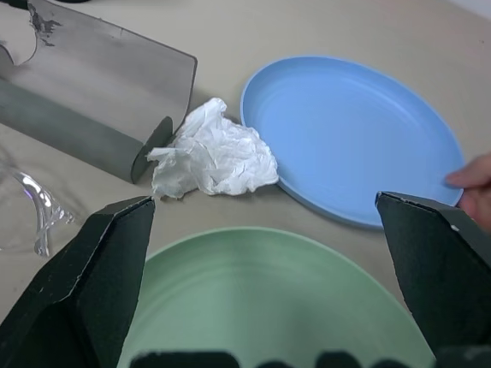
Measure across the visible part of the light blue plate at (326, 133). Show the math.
True span ≈ 18.3 cm
Edge pixels: (241, 105), (446, 173)
Span in pixels = √((446 - 241)² + (173 - 105)²) = 216 px
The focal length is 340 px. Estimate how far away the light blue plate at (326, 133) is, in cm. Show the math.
Distance = focal length · true span / span in pixels = 340 · 18.3 / 216 = 28.8 cm
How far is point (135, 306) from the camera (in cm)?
8.7
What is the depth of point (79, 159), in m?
0.224
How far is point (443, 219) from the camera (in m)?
0.073
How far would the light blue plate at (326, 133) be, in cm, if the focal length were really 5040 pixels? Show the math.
Distance = focal length · true span / span in pixels = 5040 · 18.3 / 216 = 427.0 cm
